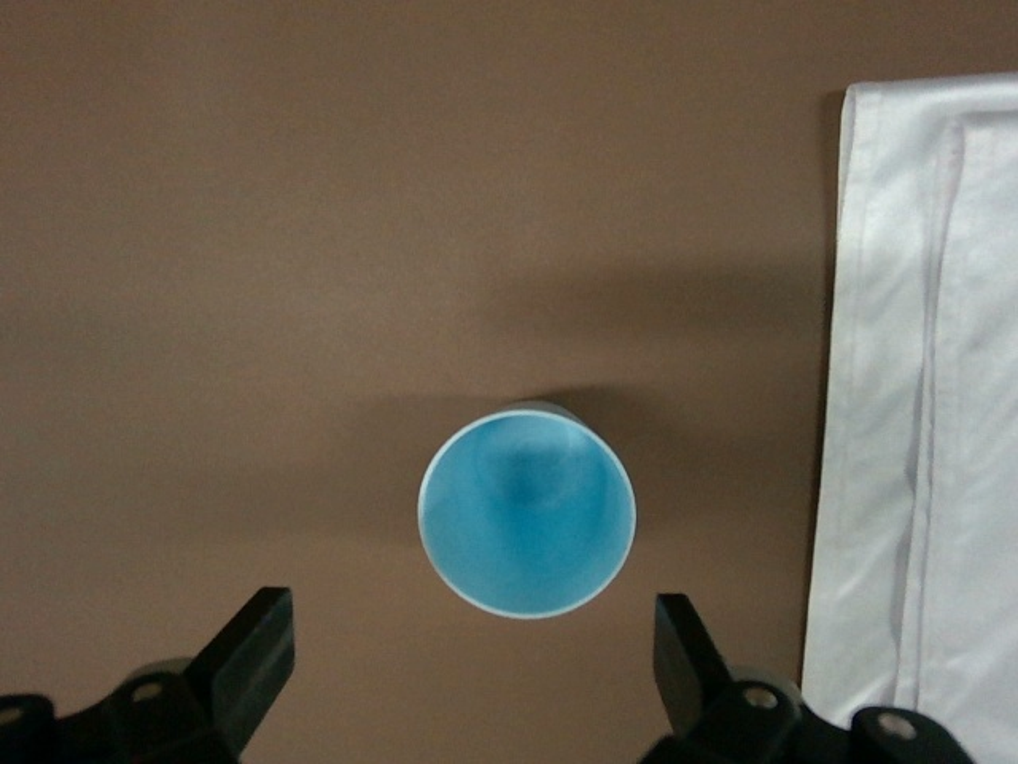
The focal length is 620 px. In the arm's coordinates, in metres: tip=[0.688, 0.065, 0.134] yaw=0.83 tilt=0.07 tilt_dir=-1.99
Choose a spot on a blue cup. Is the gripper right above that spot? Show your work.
Blue cup: at (528, 502)
Spot straight below the gripper: (512, 486)
Gap right in the picture ~ 0.007 m
Gap up in the picture ~ -0.008 m
Picture right, in the arm's axes = (cos(yaw), sin(yaw)) = (cos(0.83), sin(0.83)) = (0.675, 0.738)
Picture up, in the arm's axes = (-sin(yaw), cos(yaw)) = (-0.738, 0.675)
Move = gap right * picture right + gap up * picture up = 0.007 * (0.675, 0.738) + (-0.008) * (-0.738, 0.675) = (0.011, 0.000) m
New position = tip + move = (0.688, 0.065) + (0.011, 0.000) = (0.699, 0.065) m
Length of the move = sqrt(0.011**2 + 0.000**2) = 0.011 m
Lined up (within 0.02 m)? 0.011 < 0.02, so yes
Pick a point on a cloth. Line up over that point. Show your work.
Cloth: at (913, 592)
Spot straight below the gripper: (512, 486)
Gap right in the picture ~ 0.192 m
Gap up in the picture ~ -0.054 m
Picture right, in the arm's axes = (cos(yaw), sin(yaw)) = (cos(0.83), sin(0.83)) = (0.675, 0.738)
Picture up, in the arm's axes = (-sin(yaw), cos(yaw)) = (-0.738, 0.675)
Move = gap right * picture right + gap up * picture up = 0.192 * (0.675, 0.738) + (-0.054) * (-0.738, 0.675) = (0.169, 0.105) m
New position = tip + move = (0.688, 0.065) + (0.169, 0.105) = (0.857, 0.170) m
Length of the move = sqrt(0.169**2 + 0.105**2) = 0.199 m
Lined up already (within 0.02 m)? 0.199 >= 0.02, so no
